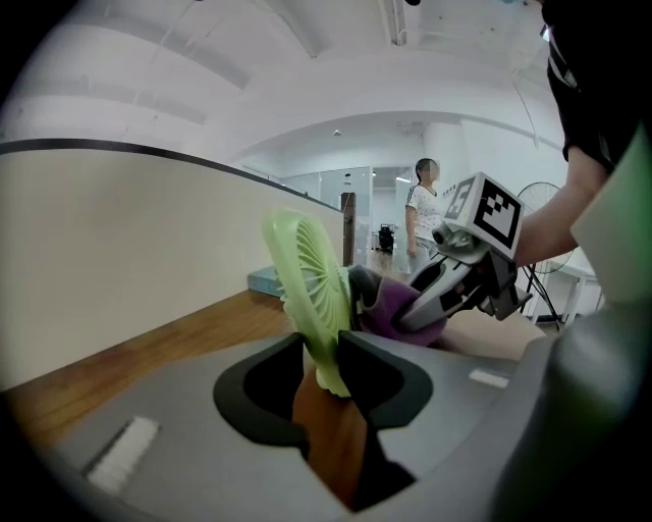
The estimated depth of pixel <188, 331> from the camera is 6.7 in.
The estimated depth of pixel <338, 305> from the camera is 5.0 in.
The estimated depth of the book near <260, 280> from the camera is 12.3 in.
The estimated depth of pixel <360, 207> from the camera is 140.5 in.
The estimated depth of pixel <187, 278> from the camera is 8.1 in.
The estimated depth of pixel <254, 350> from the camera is 2.9 in.
